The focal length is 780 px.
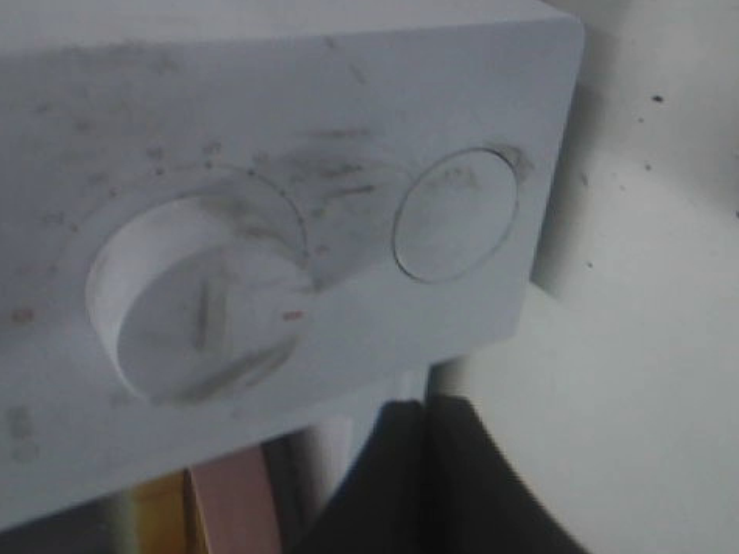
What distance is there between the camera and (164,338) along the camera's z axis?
0.446 feet

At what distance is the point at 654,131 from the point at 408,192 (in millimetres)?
63

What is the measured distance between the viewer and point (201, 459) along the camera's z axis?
0.179m

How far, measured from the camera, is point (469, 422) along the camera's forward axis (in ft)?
0.353

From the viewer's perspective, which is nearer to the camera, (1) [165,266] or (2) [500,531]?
(2) [500,531]

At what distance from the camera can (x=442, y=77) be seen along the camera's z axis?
156 mm

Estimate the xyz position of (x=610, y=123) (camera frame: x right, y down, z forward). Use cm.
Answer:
(6.1, -3.9, 19.2)

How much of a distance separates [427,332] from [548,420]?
0.070 meters

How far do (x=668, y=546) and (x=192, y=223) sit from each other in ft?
0.508

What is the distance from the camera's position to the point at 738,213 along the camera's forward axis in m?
0.165

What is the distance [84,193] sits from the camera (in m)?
0.132

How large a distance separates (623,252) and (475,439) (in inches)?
4.47

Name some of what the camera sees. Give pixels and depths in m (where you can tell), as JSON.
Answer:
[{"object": "sandwich", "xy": [173, 550]}, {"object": "knob", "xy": [204, 308], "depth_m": 0.137}, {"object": "round button", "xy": [455, 215], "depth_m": 0.177}]

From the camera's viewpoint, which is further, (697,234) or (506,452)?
(506,452)

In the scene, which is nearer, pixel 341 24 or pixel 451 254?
pixel 341 24

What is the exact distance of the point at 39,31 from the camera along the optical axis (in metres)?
0.122

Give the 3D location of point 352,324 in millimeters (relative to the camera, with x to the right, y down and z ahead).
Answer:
(-4, 11, 179)

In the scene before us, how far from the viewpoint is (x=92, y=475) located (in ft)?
0.542
